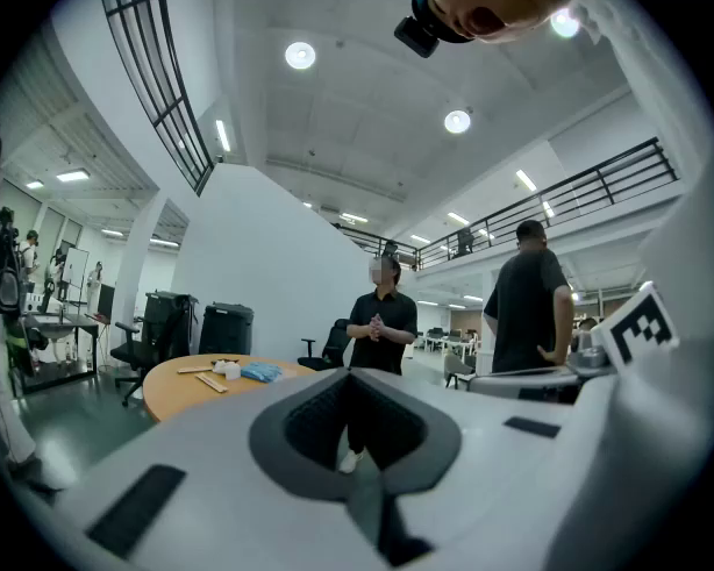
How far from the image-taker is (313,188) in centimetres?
606.5

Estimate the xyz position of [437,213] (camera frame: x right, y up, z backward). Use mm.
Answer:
(3132, 2784, -6212)

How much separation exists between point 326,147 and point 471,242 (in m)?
4.980

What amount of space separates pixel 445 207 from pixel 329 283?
218.53 inches

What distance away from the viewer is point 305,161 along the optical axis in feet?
16.046

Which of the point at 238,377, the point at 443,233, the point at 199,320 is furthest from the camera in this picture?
the point at 443,233

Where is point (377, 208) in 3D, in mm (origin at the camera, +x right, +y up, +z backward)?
(858, 3206, -6979)

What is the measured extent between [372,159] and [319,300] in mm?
4719

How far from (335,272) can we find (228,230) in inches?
72.78

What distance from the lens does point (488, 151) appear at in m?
3.196

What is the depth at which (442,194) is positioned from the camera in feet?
16.006

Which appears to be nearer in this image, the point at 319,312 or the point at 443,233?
the point at 319,312

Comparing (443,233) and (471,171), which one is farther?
(443,233)

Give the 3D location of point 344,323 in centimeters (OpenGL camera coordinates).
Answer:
(-18.7, -59.3, -267.0)

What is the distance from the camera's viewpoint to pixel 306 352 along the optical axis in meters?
2.538

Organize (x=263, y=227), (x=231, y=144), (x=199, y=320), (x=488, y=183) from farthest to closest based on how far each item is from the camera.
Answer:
(x=488, y=183) → (x=231, y=144) → (x=263, y=227) → (x=199, y=320)

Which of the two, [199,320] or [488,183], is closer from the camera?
[199,320]

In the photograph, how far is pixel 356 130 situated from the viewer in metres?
3.824

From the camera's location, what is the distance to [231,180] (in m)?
2.361

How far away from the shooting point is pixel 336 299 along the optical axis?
2878mm

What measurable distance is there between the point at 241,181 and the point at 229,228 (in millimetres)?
908

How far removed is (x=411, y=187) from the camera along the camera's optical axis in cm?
574.3

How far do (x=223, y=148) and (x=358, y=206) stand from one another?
203.79 inches
